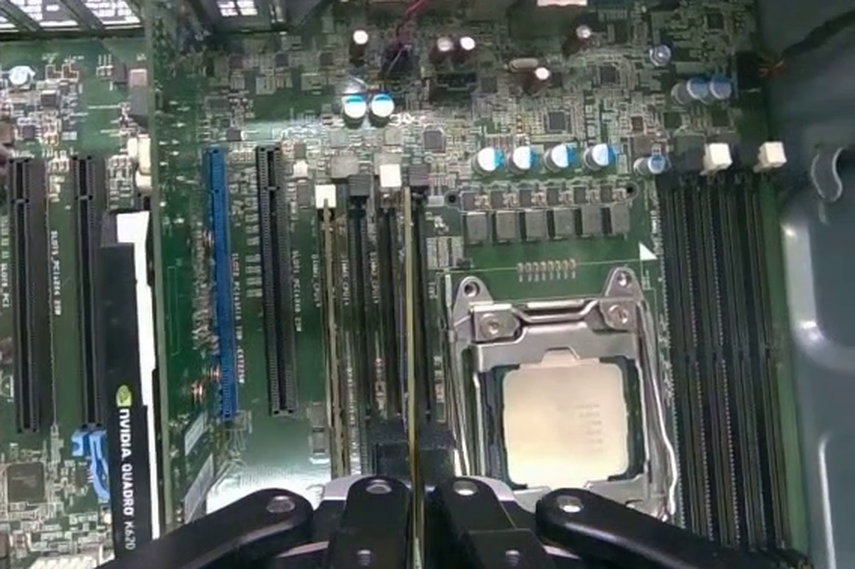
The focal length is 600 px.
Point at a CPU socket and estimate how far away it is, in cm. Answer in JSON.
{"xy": [569, 414], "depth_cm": 20.4}
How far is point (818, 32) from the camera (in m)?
0.20
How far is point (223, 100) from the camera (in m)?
0.21
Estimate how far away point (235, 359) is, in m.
0.20
